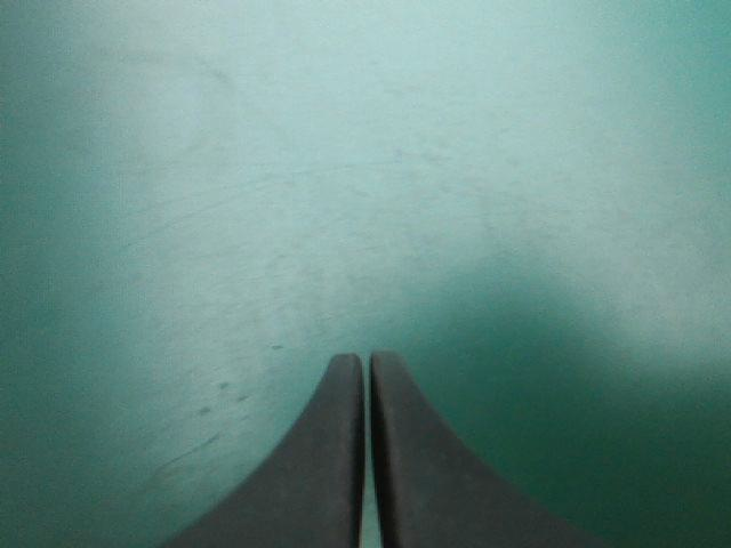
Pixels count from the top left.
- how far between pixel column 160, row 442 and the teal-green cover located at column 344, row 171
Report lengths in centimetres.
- about 16.9 cm
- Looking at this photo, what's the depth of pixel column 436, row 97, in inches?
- about 14.3 in
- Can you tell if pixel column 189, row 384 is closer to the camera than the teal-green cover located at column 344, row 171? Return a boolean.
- true
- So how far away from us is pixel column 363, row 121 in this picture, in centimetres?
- about 34.2 cm
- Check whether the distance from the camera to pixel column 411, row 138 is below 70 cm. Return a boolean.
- true
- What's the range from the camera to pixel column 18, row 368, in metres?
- about 0.247 m
